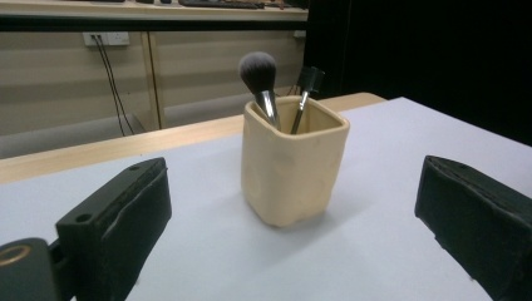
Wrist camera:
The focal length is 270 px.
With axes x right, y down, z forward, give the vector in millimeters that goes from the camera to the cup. (21, 16, 230)
